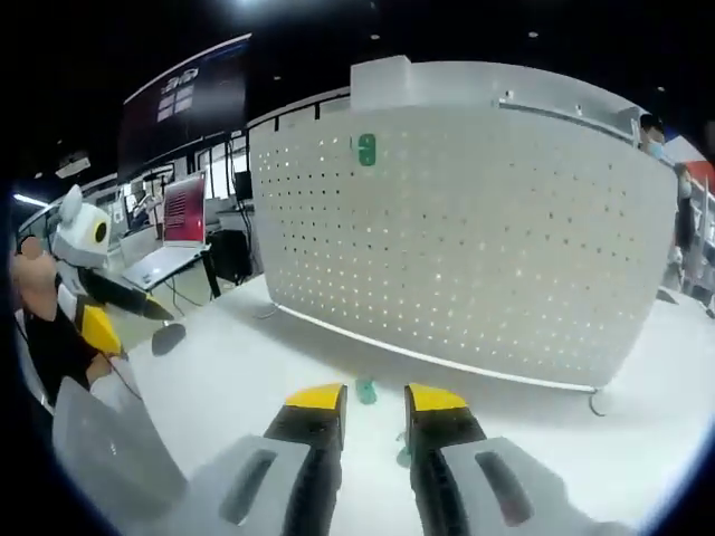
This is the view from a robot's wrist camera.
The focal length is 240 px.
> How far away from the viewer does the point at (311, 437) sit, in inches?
Maybe 2.3 inches.
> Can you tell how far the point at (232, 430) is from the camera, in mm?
225 millimetres or so.
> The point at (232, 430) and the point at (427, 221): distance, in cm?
It's about 38.1 centimetres.
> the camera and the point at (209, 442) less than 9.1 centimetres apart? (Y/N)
N.
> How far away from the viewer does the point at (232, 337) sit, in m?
Estimated at 0.408 metres.
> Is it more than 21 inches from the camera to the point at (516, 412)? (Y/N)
N.
